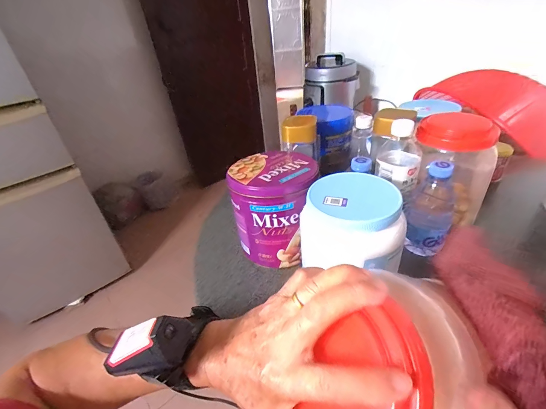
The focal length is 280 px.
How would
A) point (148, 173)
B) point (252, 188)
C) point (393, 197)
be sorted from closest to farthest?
point (393, 197) < point (252, 188) < point (148, 173)

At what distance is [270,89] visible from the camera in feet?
6.924

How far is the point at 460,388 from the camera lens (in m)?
0.168

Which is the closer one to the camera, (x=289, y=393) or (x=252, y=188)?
(x=289, y=393)

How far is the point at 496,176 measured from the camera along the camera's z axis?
616 millimetres

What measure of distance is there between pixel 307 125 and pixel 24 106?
103.7cm

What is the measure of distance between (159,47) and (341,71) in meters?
1.149

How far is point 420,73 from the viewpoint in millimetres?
1275

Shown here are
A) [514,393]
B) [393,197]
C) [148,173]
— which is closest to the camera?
[514,393]

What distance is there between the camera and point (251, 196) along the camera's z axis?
41.4 centimetres

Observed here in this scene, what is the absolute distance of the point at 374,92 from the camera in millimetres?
1376

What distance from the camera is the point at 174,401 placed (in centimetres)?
99.2

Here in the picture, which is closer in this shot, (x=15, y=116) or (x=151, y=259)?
(x=15, y=116)

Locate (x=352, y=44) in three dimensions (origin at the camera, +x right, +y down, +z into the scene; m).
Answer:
(0.388, -0.785, 1.360)

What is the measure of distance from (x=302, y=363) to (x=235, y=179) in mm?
288

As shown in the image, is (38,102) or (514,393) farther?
(38,102)

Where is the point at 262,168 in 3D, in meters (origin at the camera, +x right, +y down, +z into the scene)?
(-0.018, -0.060, 0.459)

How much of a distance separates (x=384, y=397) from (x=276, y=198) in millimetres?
291

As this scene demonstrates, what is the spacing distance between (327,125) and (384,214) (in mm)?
272

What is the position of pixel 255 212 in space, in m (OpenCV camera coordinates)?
(-0.027, 0.013, 0.423)

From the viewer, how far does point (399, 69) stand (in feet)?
4.237

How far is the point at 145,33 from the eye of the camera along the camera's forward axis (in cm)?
198.4

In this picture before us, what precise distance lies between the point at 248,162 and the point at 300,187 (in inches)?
4.51
